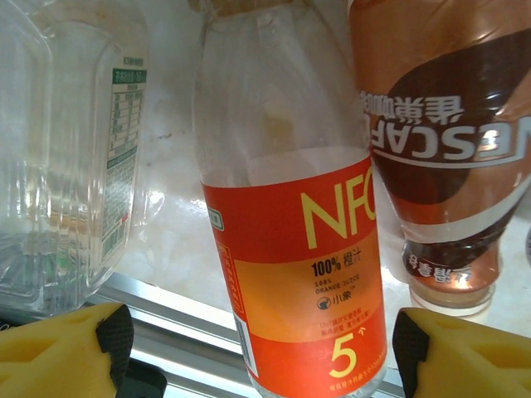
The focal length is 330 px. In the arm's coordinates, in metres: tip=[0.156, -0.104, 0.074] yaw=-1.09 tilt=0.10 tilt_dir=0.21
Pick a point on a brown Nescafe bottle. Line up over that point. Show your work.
Brown Nescafe bottle: at (447, 141)
Spot straight below the gripper: (262, 305)
Gap right in the image ≈ 0.050 m
Gap up in the image ≈ 0.049 m
Image right, in the arm's axes = (cos(yaw), sin(yaw)) = (cos(-1.09), sin(-1.09)) = (0.462, -0.887)
Image up, in the arm's axes = (-sin(yaw), cos(yaw)) = (0.887, 0.462)
Move = gap right × image right + gap up × image up = 0.050 × (0.462, -0.887) + 0.049 × (0.887, 0.462) = (0.067, -0.022) m
New position = tip + move = (0.156, -0.104) + (0.067, -0.022) = (0.223, -0.126) m
Length of the move = √(0.067² + (-0.022)²) = 0.071 m
Lined up before moving (within 0.02 m)? 0.071 ≥ 0.02, so no
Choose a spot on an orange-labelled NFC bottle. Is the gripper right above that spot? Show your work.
Orange-labelled NFC bottle: at (289, 249)
Spot straight below the gripper: (262, 305)
Gap right in the image ≈ 0.008 m
Gap up in the image ≈ 0.020 m
Image right, in the arm's axes = (cos(yaw), sin(yaw)) = (cos(-1.09), sin(-1.09)) = (0.462, -0.887)
Image up, in the arm's axes = (-sin(yaw), cos(yaw)) = (0.887, 0.462)
Move = gap right × image right + gap up × image up = 0.008 × (0.462, -0.887) + 0.020 × (0.887, 0.462) = (0.021, 0.002) m
New position = tip + move = (0.156, -0.104) + (0.021, 0.002) = (0.177, -0.102) m
Length of the move = √(0.021² + 0.002²) = 0.021 m
Lined up (within 0.02 m)? 0.021 ≥ 0.02, so no
